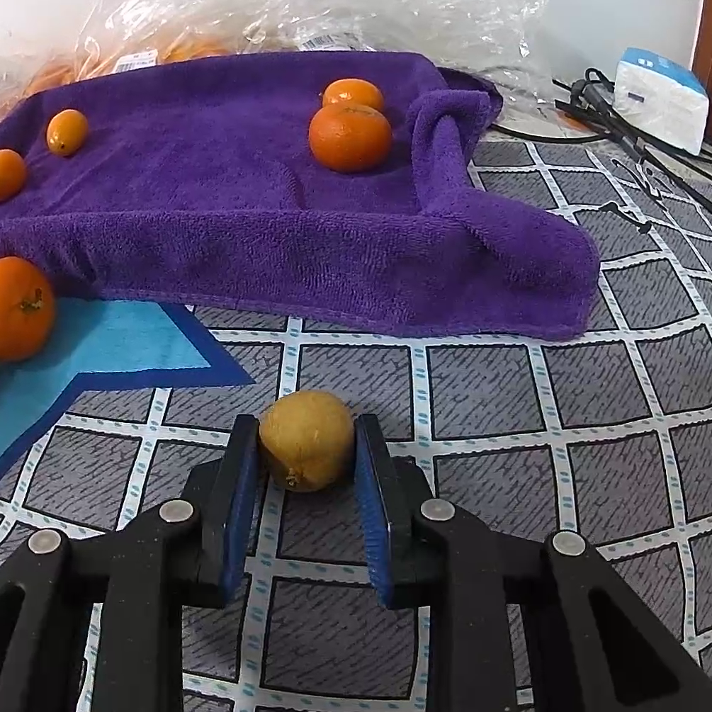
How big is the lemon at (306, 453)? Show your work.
True size ≈ 2.7 cm
Edge pixels: (306, 390), (306, 492)
Size in pixels = 492 − 390 = 102 px
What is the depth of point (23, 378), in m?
0.147
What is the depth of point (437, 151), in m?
0.172
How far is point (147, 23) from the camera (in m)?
0.336
